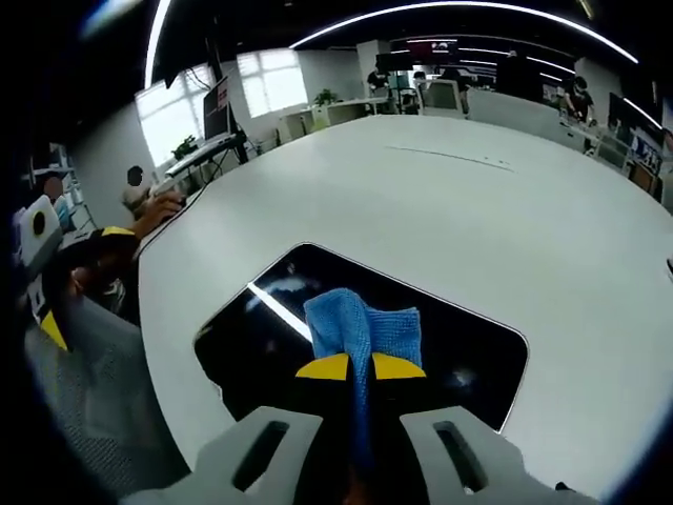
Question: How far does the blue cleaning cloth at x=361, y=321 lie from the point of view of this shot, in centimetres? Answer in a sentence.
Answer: From where the picture was taken, the blue cleaning cloth at x=361, y=321 is about 11.7 centimetres away.

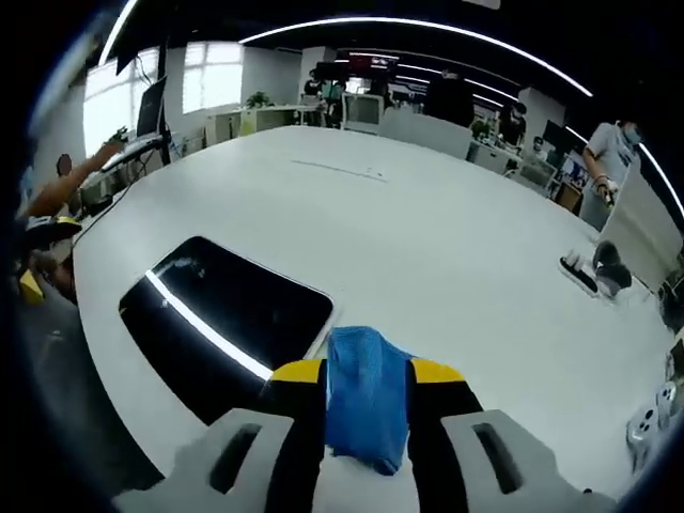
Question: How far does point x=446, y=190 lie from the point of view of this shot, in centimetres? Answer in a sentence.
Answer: From where the picture was taken, point x=446, y=190 is about 48.5 centimetres away.

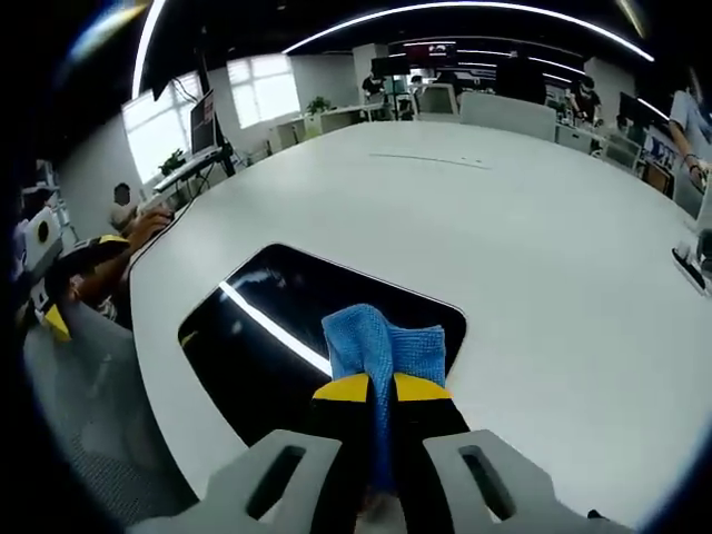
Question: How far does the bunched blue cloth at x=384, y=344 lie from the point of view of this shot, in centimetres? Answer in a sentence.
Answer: From where the picture was taken, the bunched blue cloth at x=384, y=344 is about 11.2 centimetres away.

